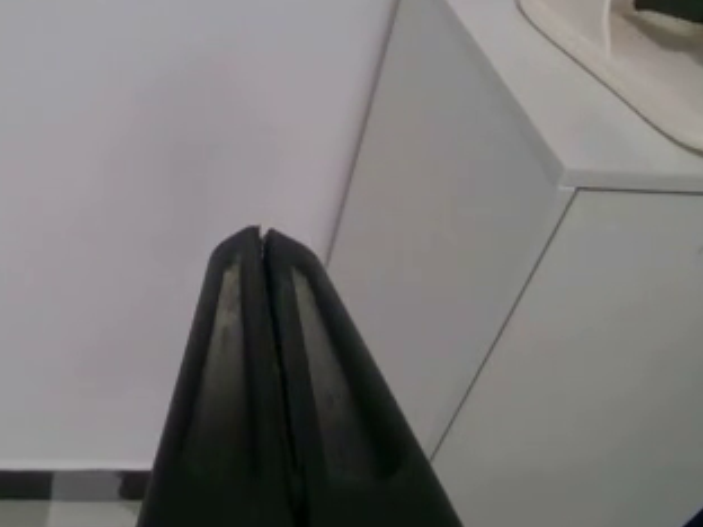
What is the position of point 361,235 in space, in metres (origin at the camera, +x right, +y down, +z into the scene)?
(0.005, -0.023, 0.624)

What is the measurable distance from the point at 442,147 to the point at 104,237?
332mm

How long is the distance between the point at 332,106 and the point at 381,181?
0.081 meters

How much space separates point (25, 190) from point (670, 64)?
0.476 metres

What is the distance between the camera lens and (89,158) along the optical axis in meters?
0.589

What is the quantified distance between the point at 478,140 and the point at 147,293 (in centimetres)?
39.7

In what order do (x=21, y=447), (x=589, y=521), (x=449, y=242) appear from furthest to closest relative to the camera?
(x=21, y=447)
(x=589, y=521)
(x=449, y=242)

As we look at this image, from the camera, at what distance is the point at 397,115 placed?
54.8cm

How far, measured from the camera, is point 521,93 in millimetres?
390

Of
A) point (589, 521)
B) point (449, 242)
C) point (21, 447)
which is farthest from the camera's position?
point (21, 447)

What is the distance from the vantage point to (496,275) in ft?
1.327

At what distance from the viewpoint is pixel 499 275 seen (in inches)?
15.81

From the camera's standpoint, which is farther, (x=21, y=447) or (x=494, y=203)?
(x=21, y=447)

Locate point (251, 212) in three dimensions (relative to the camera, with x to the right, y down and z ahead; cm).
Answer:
(-9.2, -4.6, 66.2)

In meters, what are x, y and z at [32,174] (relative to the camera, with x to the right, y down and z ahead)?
(-0.269, -0.077, 0.586)

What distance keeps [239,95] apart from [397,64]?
125mm

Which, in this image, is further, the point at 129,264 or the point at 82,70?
the point at 129,264

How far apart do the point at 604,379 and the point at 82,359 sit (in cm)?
52.6

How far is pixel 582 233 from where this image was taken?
1.190 feet

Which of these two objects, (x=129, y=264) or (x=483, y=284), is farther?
(x=129, y=264)

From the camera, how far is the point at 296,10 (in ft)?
1.803

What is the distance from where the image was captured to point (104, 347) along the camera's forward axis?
74.4cm

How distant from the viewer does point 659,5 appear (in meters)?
0.439
